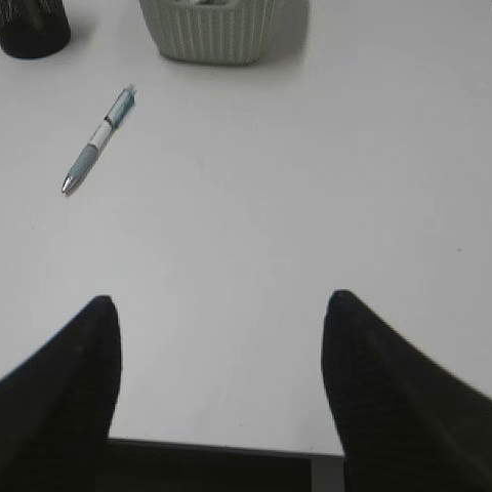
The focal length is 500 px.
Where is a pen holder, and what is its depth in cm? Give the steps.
Position in the image: (198, 31)
Endpoints: (150, 32), (276, 32)
Apparent size = 276 − 150 = 126 px
True size ≈ 12.7 cm
Distance = focal length × true size ÷ apparent size = 500 × 12.7 ÷ 126 = 50.4 cm
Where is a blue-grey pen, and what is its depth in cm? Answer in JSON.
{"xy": [125, 101], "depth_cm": 48.7}
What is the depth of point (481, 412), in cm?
7.2
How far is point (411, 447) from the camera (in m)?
0.072
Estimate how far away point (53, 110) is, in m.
0.490
